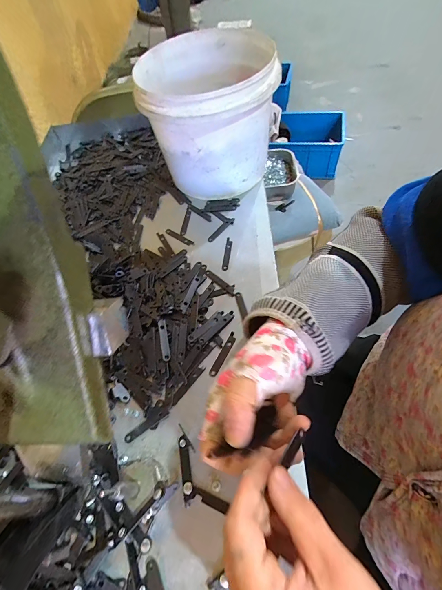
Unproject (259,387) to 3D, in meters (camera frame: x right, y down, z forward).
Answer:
(0.026, 0.063, 0.198)

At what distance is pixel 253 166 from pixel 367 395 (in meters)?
0.352

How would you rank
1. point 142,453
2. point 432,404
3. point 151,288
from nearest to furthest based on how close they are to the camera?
point 432,404
point 142,453
point 151,288

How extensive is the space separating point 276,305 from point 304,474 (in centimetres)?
15.3

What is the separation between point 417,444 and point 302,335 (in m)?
0.126

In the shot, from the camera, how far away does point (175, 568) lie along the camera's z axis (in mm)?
236

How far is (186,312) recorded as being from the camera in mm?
349

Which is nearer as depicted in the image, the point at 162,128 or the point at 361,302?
the point at 361,302

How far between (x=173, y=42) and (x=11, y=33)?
70.29 inches

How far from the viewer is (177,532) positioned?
9.73 inches

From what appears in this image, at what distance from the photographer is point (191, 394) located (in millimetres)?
305

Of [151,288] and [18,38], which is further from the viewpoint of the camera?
[18,38]

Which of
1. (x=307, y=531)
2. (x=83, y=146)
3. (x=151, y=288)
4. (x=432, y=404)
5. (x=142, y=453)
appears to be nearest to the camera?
(x=307, y=531)

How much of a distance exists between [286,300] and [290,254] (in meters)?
0.637

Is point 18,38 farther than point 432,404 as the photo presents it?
Yes

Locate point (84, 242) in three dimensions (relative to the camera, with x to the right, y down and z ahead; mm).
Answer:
(-201, -76, 426)

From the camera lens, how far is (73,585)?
0.229m

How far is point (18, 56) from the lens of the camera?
153.1 cm

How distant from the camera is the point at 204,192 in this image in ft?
1.476

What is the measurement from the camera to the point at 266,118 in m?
0.393

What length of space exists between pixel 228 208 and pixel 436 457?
37.3 centimetres

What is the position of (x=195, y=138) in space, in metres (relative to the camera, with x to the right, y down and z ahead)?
(-0.032, -0.198, 0.368)

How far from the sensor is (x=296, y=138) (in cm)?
176.5
